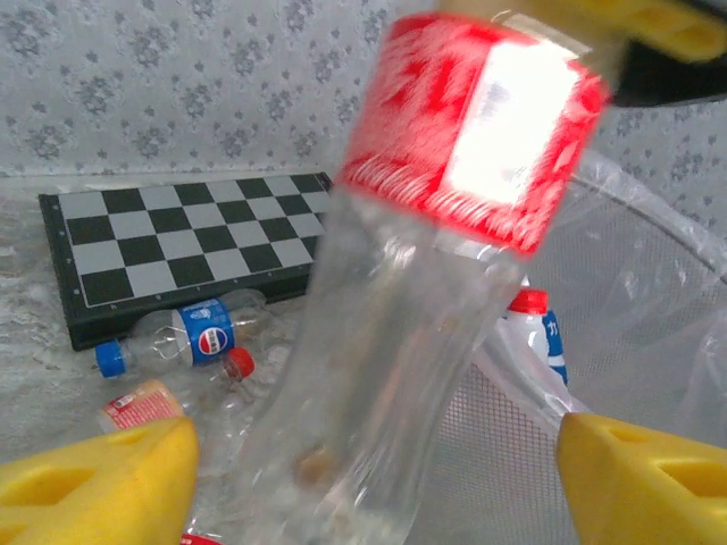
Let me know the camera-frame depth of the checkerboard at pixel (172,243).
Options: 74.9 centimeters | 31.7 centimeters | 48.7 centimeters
48.7 centimeters
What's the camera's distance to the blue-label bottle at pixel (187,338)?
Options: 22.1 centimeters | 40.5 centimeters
40.5 centimeters
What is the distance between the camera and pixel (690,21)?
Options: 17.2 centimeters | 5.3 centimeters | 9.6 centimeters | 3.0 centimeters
9.6 centimeters
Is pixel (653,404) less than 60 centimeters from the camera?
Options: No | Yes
Yes
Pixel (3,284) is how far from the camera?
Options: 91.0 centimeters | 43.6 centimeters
43.6 centimeters
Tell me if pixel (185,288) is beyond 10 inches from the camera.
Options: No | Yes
Yes
